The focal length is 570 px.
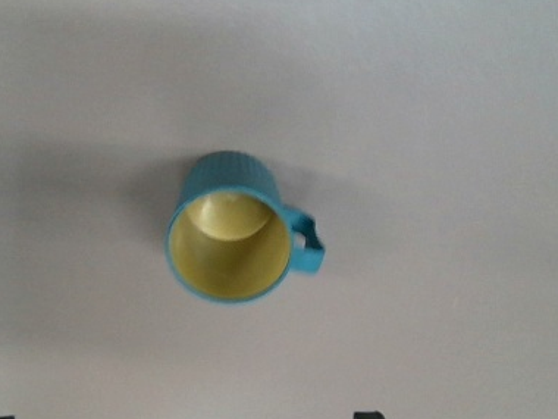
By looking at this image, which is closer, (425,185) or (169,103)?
(169,103)

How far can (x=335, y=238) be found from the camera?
1.523ft

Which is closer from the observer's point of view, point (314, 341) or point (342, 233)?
point (342, 233)

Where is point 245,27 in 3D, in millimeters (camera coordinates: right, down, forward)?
(-24, -128, 401)

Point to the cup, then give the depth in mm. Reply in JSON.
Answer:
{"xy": [234, 246], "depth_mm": 446}

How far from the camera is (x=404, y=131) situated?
436mm

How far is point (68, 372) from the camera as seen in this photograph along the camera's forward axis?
1.621 feet

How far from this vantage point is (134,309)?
476 millimetres

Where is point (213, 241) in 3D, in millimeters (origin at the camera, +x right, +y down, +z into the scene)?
(-53, 26, 450)

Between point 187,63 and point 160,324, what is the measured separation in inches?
8.66

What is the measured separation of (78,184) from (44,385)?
0.200 metres

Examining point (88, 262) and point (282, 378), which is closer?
point (88, 262)

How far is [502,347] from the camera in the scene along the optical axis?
1.679ft

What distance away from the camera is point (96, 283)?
1.523ft

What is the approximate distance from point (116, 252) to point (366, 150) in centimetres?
21.4

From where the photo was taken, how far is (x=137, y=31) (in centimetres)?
39.6

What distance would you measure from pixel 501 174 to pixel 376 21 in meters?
0.154

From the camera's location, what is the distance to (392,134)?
436 millimetres
